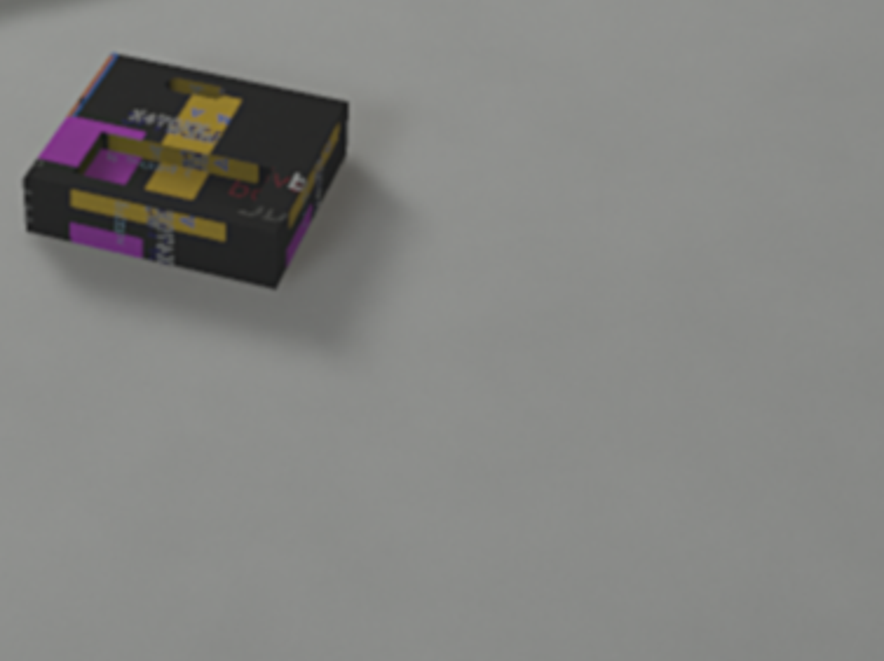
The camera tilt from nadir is 49°.
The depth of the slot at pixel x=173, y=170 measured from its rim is 0.2 in.
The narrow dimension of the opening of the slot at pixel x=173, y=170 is 0.7 in.
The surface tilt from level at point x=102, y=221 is 90°.
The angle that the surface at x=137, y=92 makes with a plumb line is 90°.
